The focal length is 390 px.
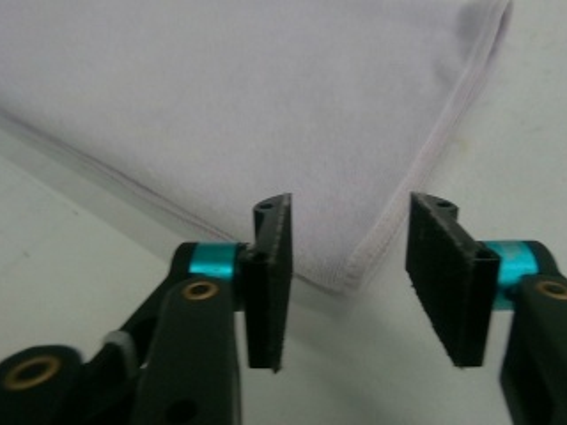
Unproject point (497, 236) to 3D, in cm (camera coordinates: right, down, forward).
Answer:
(8.0, 0.9, 13.9)

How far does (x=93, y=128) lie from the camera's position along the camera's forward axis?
0.680 ft

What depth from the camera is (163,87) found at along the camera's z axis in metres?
0.222

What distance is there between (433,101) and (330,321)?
0.124m

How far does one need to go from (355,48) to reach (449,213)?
0.554 ft

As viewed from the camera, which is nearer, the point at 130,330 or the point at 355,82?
the point at 130,330

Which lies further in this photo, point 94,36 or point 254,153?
point 94,36

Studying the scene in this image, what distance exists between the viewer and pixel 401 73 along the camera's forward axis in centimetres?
20.4

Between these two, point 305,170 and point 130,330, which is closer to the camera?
point 130,330

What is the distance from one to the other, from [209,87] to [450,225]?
0.173 m

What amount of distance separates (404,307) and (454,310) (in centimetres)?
5.9

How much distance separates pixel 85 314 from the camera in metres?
0.143

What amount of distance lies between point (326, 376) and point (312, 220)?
0.059 meters

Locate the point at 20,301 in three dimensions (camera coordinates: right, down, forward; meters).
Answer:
(-0.098, 0.033, 0.150)

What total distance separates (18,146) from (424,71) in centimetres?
21.6

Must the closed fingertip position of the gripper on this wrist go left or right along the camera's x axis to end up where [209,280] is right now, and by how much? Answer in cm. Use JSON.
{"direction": "left", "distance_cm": 3.1}

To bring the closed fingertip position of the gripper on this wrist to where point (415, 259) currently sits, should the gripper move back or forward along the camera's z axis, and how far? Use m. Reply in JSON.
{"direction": "back", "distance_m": 0.022}

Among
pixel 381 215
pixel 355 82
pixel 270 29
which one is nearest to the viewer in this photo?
pixel 381 215

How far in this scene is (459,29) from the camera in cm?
22.3

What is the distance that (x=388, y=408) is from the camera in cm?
11.1

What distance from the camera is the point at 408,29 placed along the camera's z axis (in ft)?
0.753

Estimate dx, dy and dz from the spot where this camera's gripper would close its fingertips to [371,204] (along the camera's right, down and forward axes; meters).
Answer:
(0.019, -0.010, 0.044)

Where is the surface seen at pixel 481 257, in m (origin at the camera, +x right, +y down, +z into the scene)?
(0.036, 0.008, 0.067)

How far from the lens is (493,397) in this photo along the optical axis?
10.8 centimetres

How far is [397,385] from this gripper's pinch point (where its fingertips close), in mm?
49

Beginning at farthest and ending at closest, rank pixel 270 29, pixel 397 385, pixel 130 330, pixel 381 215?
pixel 270 29 > pixel 381 215 > pixel 397 385 > pixel 130 330

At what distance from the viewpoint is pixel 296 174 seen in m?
0.170
